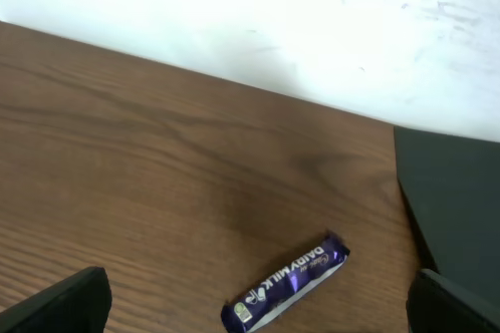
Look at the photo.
remaining stroke from the gripper tips to the blue stick wrapper at [246, 315] ... 14.3 cm
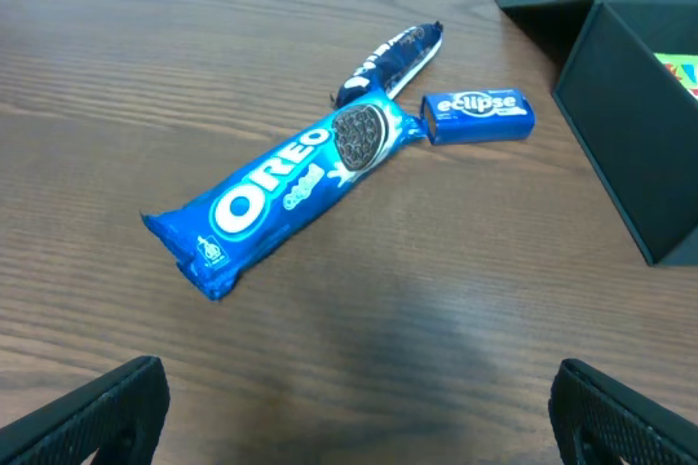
remaining stroke from the gripper tips to the blue stick wrapper at [230, 226] ... 12.4 cm
